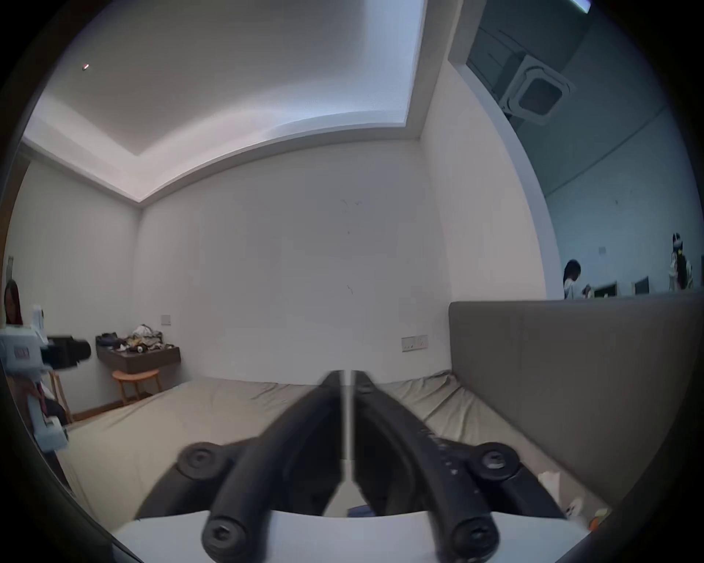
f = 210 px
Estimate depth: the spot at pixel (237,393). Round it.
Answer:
Approximately 1.1m
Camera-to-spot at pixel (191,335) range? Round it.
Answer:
Approximately 1.4m
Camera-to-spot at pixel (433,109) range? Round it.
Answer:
Approximately 1.0m
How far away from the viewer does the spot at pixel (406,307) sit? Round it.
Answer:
Approximately 1.3m
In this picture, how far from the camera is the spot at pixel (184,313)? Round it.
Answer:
Approximately 1.4m
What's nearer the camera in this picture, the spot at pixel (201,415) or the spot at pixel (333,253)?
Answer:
The spot at pixel (201,415)
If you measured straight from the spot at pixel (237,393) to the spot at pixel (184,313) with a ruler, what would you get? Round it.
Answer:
Approximately 0.9m
